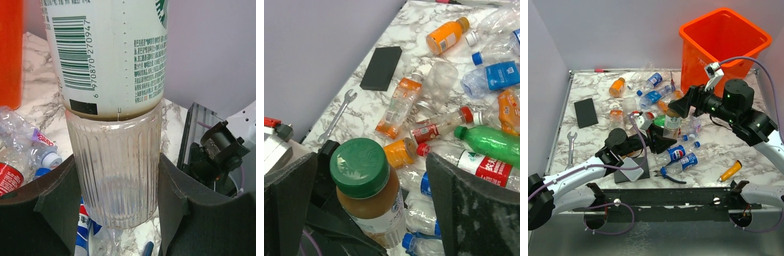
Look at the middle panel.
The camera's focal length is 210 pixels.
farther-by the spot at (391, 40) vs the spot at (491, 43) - 20.7 cm.
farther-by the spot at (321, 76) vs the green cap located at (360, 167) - 60.6 cm.
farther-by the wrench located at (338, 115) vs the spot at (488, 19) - 17.0 cm.
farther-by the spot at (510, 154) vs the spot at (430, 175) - 25.9 cm.
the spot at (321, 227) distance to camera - 22.3 cm.
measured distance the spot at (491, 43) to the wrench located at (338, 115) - 50.5 cm.
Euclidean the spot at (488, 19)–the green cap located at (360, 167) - 58.3 cm.
